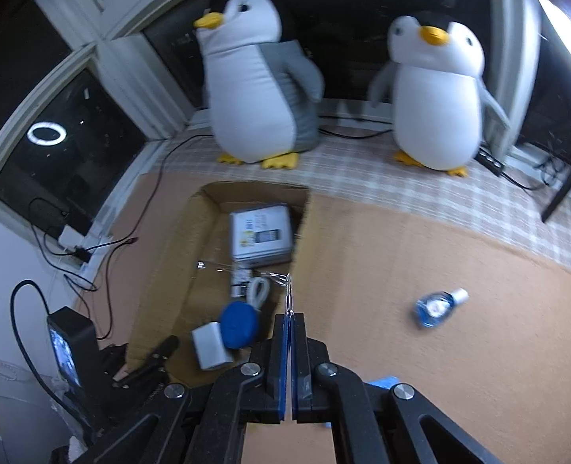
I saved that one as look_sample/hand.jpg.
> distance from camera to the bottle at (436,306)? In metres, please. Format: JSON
{"answer_m": 0.193}
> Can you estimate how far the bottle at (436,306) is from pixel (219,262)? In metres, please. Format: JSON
{"answer_m": 0.261}
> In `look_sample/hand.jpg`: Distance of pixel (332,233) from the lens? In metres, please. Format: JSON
{"answer_m": 0.288}
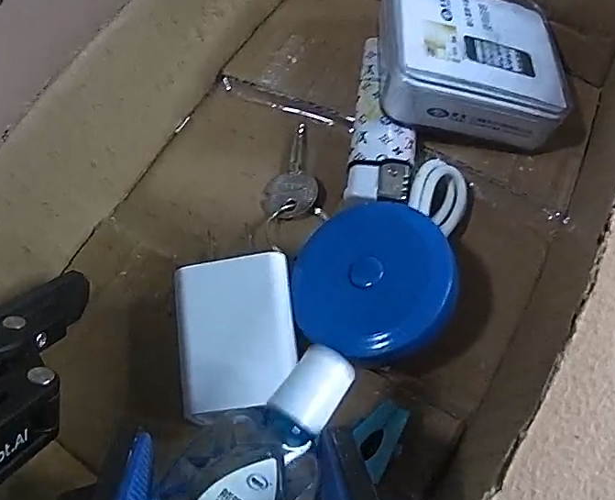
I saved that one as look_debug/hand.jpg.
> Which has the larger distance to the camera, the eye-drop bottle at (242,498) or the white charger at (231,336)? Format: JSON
{"answer": "white charger"}
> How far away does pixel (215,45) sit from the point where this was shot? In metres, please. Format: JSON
{"answer_m": 0.235}
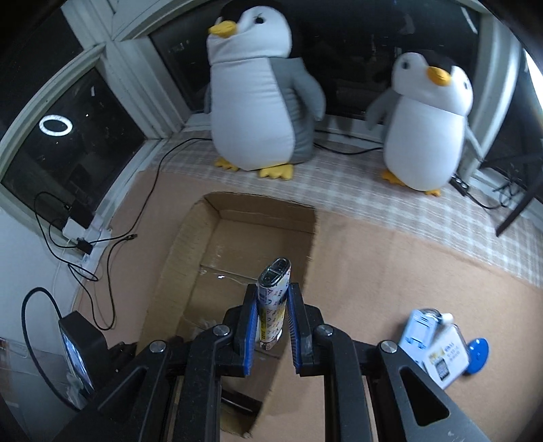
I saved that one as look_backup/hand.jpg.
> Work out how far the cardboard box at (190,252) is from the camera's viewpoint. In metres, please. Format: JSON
{"answer_m": 0.276}
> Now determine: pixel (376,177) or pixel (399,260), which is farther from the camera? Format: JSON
{"answer": "pixel (376,177)"}
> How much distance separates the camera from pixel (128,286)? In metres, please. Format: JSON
{"answer_m": 0.316}
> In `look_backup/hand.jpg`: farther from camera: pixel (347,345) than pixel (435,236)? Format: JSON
{"answer": false}
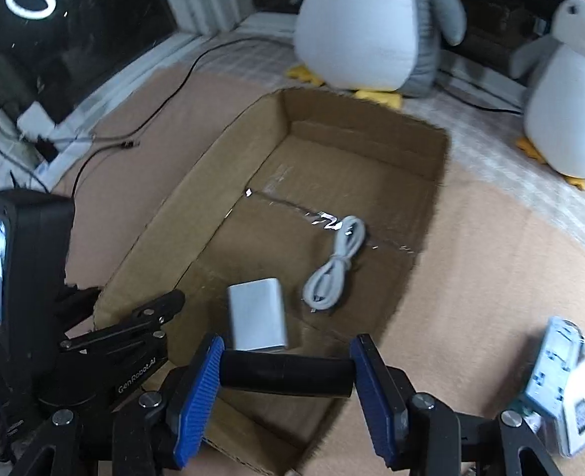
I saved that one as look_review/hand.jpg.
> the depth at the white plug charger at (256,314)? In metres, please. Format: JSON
{"answer_m": 0.196}
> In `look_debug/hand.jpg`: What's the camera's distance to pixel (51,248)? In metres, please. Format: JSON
{"answer_m": 0.196}
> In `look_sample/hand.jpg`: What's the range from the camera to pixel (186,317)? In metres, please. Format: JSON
{"answer_m": 0.287}
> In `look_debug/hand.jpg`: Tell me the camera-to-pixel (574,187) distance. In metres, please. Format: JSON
{"answer_m": 0.201}
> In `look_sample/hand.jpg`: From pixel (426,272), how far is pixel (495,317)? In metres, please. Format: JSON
{"answer_m": 0.099}
